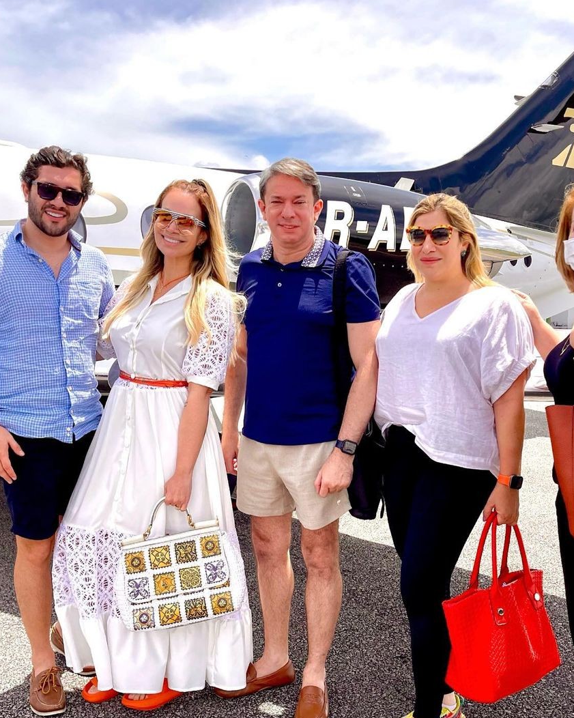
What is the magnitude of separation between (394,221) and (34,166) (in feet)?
14.3

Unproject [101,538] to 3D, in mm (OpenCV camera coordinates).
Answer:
(-684, 664, 2604)

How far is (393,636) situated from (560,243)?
6.82 feet

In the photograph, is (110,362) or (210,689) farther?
(110,362)

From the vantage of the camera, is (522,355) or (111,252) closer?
(522,355)

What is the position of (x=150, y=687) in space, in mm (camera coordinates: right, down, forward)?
(-507, 1221, 2587)

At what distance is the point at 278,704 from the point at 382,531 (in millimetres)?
2186

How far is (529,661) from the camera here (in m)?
2.21

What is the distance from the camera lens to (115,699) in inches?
107

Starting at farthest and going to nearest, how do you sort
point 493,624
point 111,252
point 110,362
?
point 111,252 → point 110,362 → point 493,624

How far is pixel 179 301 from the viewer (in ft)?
8.52

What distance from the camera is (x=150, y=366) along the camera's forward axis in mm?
2597

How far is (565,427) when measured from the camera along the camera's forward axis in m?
1.84

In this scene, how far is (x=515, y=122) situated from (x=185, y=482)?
7643 mm

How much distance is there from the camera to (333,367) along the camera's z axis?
262 centimetres

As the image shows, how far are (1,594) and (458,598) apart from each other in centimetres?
257

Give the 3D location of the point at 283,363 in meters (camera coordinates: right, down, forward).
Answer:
(-0.01, 0.02, 2.60)

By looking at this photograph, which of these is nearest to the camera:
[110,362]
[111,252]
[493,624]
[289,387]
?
[493,624]

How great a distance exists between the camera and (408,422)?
7.66 feet

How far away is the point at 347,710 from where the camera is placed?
268cm

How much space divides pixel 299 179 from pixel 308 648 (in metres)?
1.96

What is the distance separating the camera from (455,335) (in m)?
2.22
